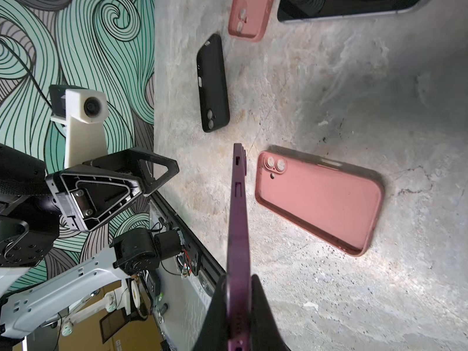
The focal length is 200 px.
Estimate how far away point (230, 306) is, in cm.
6.6
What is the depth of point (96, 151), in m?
0.240
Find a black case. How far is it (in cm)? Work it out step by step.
Location: (213, 83)
Edges: (207, 39), (216, 129)
Size in pixels = √((216 - 207)² + (129 - 39)²) = 90 px
Actual size ≈ 15.6 cm
Depth = focal length × actual size / size in pixels = 200 × 15.6 / 90 = 34.7 cm
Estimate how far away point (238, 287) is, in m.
0.066
